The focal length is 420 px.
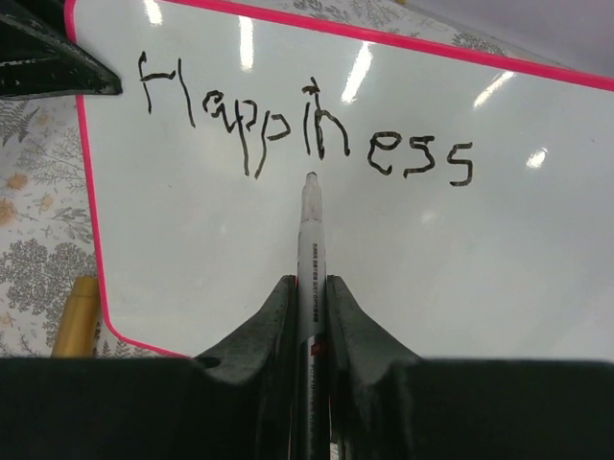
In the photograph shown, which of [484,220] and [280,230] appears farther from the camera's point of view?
[280,230]

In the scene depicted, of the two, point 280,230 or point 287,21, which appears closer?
point 287,21

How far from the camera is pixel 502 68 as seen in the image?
21.6cm

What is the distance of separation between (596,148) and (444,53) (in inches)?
3.87

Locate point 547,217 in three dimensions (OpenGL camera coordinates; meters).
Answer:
(0.145, 0.008, -0.246)

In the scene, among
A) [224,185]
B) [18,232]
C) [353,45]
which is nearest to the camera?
[353,45]

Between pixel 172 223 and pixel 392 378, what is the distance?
0.297 m

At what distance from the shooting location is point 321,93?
0.245 metres

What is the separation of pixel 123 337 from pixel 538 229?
361mm

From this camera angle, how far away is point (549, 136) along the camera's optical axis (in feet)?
0.740

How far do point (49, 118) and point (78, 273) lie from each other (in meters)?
0.199

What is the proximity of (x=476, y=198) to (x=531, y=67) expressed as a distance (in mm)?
77

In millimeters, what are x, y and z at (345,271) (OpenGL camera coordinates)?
(28, -30, -299)

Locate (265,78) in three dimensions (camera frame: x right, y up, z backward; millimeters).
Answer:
(-25, 90, -248)

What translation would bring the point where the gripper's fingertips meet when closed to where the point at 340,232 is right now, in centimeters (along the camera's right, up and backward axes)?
(2.1, 1.8, -13.6)

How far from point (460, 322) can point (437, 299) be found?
0.083ft

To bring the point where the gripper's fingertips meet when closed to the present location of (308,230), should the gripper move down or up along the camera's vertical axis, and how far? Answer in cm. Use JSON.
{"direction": "up", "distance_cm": 2.0}

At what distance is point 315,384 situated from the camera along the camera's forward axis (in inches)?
4.03

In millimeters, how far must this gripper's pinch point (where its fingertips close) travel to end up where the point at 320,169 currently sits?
132

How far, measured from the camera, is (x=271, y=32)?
235 millimetres

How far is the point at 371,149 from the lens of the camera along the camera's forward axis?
253 millimetres

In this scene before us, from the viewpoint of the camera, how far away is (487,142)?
0.235 metres

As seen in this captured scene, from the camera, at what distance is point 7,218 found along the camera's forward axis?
0.455m

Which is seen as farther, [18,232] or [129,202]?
[18,232]

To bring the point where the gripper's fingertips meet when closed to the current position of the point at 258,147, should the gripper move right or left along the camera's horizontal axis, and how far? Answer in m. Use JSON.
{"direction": "left", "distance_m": 0.033}

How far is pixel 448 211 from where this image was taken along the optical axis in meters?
0.260

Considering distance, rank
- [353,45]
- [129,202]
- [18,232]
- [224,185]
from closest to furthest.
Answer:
1. [353,45]
2. [224,185]
3. [129,202]
4. [18,232]
